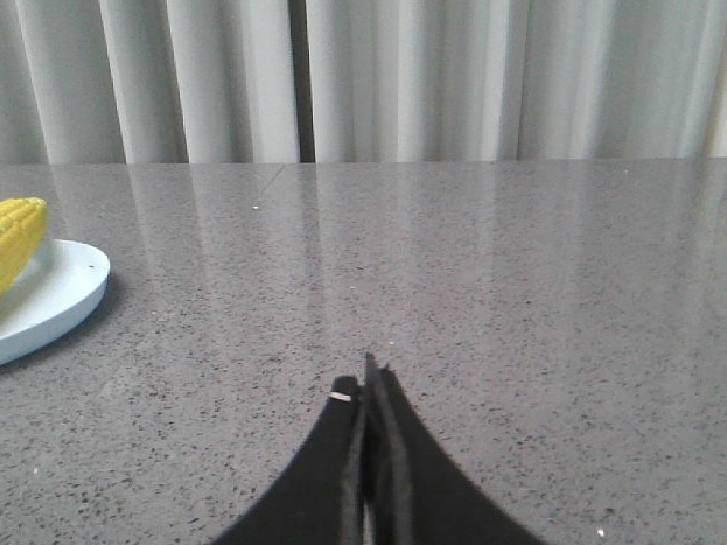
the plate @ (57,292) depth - 39.8 cm
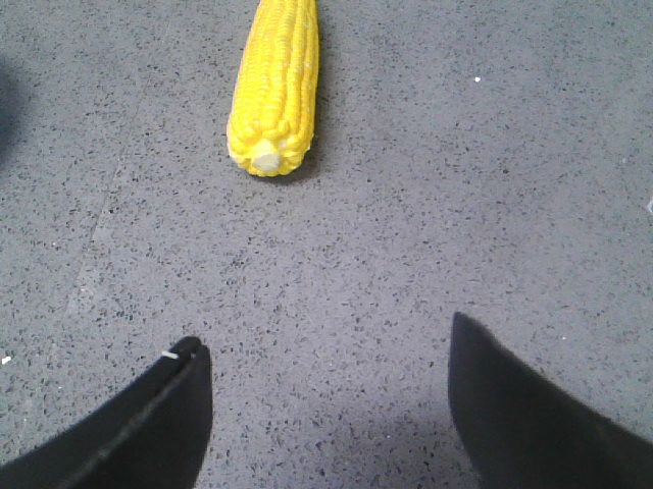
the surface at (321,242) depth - 27.8 cm
